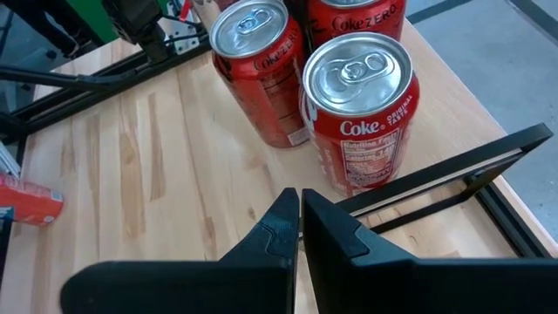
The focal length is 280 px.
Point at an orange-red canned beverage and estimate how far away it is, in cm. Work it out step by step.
Location: (31, 203)
Edge pixels: (23, 223), (32, 183)
Size in the image = sqrt((32 - 23)**2 + (223 - 183)**2) = 41 px
Actual size ~ 6.6 cm
Depth = focal length * actual size / size in the image = 280 * 6.6 / 41 = 45.1 cm
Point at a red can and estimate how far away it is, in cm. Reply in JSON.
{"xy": [256, 35], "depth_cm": 17.8}
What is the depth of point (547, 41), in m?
1.29
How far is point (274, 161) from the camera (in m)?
0.44
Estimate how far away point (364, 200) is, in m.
0.20
